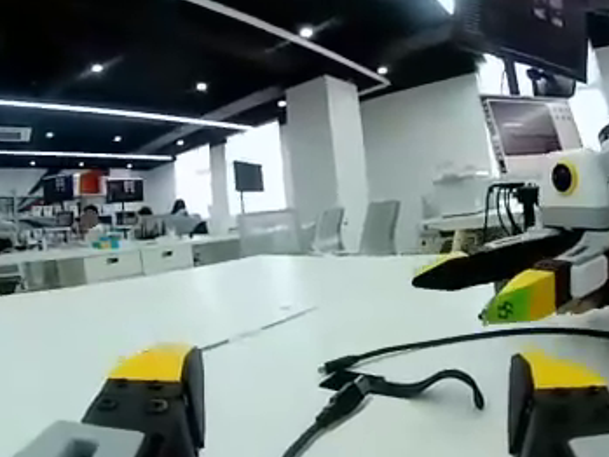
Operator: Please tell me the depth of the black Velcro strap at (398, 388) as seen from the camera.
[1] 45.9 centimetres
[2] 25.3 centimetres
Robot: 2
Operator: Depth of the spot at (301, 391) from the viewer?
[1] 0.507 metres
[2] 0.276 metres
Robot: 2
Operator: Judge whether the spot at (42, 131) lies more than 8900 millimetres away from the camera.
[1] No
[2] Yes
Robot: 1
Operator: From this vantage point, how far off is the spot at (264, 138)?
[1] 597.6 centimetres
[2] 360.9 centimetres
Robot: 1
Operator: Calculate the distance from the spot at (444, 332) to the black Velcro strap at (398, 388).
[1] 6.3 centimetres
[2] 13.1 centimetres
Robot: 2
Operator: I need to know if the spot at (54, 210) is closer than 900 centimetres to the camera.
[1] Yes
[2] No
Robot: 1
